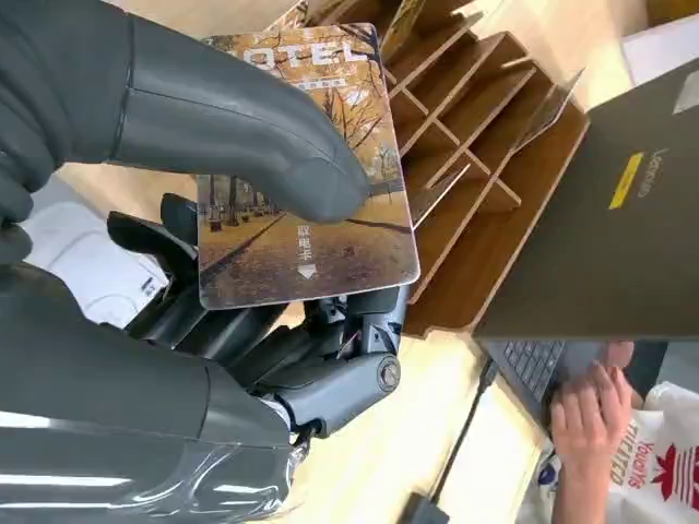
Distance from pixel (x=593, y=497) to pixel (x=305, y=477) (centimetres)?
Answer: 40.1
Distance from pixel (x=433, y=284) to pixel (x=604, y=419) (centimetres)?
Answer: 38.2
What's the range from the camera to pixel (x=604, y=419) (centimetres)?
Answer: 52.4
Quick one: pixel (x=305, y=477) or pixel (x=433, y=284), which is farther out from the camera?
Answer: pixel (x=305, y=477)
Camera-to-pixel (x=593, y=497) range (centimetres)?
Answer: 55.6
